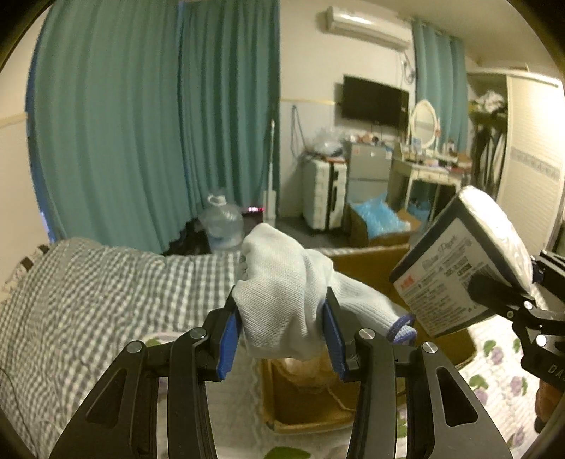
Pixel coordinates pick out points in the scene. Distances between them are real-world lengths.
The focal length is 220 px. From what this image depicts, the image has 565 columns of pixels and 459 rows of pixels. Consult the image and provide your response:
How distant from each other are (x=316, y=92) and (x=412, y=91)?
1.084m

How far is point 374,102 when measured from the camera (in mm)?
1621

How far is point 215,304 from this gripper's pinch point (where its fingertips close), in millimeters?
250

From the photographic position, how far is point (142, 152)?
114.3 centimetres

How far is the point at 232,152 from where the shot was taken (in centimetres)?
194.0

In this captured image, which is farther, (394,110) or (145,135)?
(394,110)

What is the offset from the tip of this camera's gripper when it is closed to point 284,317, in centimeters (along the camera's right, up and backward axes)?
(0.2, -0.2, 3.4)

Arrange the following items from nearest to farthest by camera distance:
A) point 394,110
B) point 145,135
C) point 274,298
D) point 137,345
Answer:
point 137,345 → point 274,298 → point 145,135 → point 394,110

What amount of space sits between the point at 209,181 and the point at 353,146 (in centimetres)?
137.3

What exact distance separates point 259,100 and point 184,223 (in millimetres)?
1336

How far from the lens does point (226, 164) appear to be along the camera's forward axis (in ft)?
6.457

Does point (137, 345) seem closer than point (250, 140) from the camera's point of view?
Yes

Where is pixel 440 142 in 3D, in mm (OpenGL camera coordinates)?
(1769, 1060, -1760)

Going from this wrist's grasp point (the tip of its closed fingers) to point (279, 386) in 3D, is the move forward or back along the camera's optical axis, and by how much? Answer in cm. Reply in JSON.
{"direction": "forward", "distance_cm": 9.7}

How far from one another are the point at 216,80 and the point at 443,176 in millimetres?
2318

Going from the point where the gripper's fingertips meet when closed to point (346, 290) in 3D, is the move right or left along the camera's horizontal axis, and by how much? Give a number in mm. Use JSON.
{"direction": "right", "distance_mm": 38}

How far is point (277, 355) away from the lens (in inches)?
4.15

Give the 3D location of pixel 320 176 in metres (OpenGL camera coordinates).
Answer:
(0.306, 0.469, -1.603)

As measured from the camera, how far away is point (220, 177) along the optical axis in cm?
203.5

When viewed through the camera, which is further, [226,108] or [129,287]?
[226,108]

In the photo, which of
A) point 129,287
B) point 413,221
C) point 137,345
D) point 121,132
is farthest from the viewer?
point 413,221

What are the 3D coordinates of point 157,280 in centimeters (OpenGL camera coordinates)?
(-24.2, -8.4, -37.6)

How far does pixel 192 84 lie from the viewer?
1.519 meters

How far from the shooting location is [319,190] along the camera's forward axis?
5.453 feet

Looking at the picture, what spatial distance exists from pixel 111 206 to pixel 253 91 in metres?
1.543

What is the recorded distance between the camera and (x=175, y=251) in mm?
1615

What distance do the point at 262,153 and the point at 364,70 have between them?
133.1 centimetres
